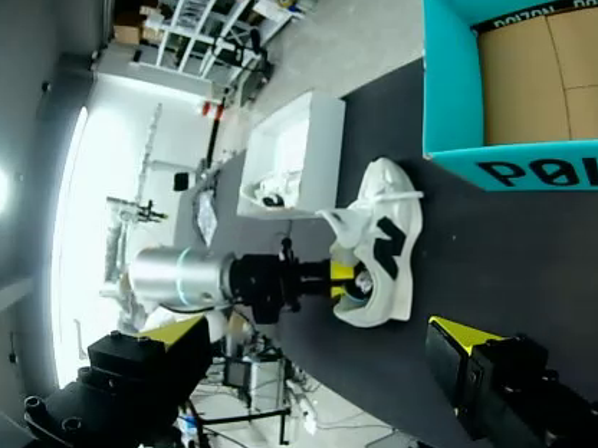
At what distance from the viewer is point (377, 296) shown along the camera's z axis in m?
0.44

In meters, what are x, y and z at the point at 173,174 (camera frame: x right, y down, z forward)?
(-2.063, -0.794, 4.643)

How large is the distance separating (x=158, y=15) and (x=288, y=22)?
6.014 feet

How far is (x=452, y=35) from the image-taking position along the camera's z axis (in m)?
0.34

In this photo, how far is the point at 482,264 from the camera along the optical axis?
1.214 feet

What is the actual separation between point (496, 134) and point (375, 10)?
2.16 metres

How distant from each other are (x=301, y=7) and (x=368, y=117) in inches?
122.66

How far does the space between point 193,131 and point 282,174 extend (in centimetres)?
466.5

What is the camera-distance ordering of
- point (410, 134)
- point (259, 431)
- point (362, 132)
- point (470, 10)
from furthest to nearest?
point (259, 431)
point (362, 132)
point (410, 134)
point (470, 10)

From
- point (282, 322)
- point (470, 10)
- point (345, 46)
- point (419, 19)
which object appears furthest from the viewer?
point (345, 46)

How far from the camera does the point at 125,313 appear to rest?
1.61 m

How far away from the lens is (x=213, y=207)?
1601 mm

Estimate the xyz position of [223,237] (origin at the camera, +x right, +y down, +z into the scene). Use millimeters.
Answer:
(-354, 64, 1399)

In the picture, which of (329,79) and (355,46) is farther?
(329,79)

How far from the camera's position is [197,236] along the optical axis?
188.6 centimetres

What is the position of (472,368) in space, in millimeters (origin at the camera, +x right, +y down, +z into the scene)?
(48, 41, 69)

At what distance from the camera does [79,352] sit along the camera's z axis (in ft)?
5.42

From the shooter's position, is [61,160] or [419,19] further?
[61,160]

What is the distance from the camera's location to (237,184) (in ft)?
4.33

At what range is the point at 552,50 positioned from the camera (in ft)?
0.87

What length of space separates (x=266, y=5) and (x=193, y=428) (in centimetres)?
410.1

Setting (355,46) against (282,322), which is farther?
(355,46)

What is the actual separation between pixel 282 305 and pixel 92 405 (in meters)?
0.40
